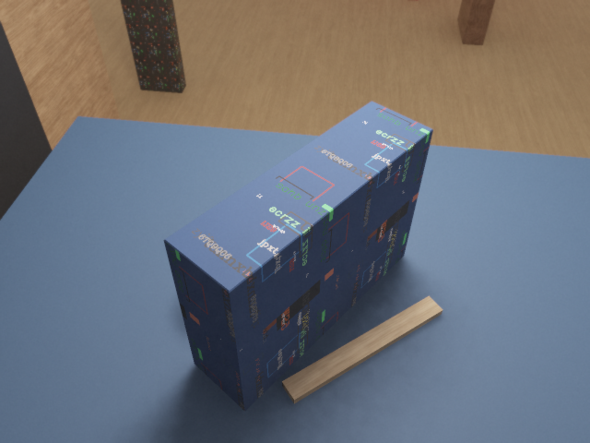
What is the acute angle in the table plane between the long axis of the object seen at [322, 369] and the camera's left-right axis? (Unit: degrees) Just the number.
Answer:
33
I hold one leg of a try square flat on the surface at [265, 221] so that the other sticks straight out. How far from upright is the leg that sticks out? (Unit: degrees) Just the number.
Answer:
0
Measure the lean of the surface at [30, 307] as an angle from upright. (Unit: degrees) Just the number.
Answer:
90
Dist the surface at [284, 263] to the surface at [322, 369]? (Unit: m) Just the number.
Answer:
0.151
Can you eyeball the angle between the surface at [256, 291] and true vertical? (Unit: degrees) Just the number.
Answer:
0
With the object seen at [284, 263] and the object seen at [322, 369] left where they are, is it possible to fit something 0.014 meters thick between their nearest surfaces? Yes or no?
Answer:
No
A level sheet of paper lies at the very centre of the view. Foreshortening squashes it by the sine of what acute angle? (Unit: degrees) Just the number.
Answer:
45
